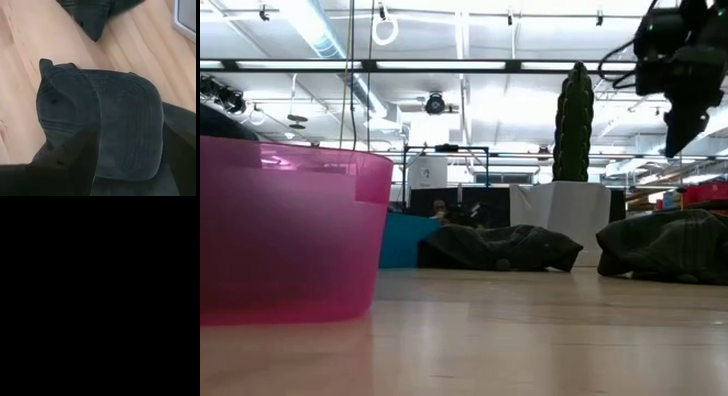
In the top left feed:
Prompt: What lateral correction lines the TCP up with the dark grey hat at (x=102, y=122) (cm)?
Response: left by 2.8

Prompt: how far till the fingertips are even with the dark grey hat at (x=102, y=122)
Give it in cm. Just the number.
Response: 9.7

